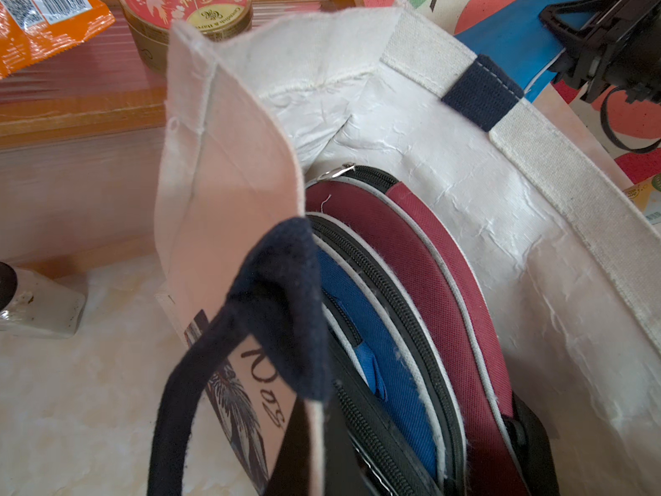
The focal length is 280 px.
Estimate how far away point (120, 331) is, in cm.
28.8
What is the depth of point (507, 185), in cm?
17.1
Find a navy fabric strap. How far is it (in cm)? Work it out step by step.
Pixel: (486, 93)
Edge pixels: (461, 75), (505, 114)
Apparent span = sqrt((505 - 461)^2 + (114 - 75)^2) = 59 px
Physical span: about 3.4 cm
Depth = focal length * physical span / apparent span = 280 * 3.4 / 59 = 16.1 cm
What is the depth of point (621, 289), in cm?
13.8
